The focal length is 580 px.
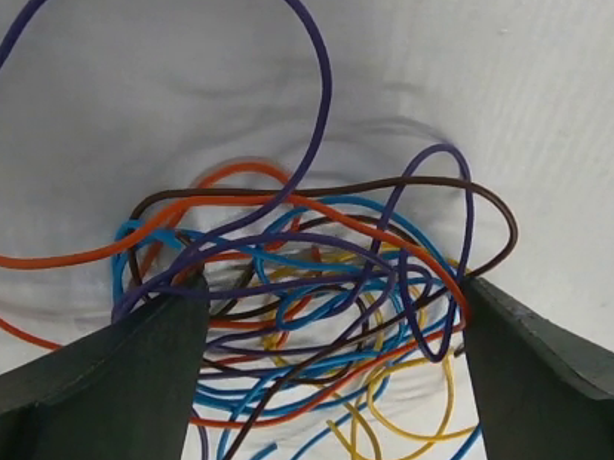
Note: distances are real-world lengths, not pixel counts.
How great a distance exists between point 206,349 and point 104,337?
0.061 metres

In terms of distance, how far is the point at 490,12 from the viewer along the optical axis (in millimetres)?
121

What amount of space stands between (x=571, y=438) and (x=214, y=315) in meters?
0.098

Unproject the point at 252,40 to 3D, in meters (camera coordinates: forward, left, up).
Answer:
(0.115, 0.011, 0.037)

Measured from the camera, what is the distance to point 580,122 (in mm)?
145

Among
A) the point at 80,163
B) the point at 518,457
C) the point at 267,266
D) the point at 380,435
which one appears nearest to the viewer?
the point at 518,457

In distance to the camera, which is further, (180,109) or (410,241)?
(410,241)

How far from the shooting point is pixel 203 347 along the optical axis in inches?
5.80

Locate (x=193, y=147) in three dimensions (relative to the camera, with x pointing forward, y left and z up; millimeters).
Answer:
(128, 25, 18)

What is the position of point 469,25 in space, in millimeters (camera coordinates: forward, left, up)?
(122, -35, 44)

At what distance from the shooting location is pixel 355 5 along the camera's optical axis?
0.376 ft

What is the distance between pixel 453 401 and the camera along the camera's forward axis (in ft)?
0.710

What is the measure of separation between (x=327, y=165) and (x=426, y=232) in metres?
0.038

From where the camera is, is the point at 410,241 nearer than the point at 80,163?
No

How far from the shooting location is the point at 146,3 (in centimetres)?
10.7

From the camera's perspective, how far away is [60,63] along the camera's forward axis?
0.363 ft

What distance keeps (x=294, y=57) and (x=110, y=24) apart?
35 millimetres

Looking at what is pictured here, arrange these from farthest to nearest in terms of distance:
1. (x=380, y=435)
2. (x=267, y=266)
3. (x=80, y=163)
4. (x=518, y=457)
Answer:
1. (x=380, y=435)
2. (x=267, y=266)
3. (x=80, y=163)
4. (x=518, y=457)

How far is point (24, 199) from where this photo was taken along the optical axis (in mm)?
127

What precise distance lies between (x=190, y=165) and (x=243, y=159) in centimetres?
1.2

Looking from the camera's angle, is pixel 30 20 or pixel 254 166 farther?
pixel 254 166

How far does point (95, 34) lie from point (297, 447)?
16.0 cm

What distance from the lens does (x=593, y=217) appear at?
0.169m
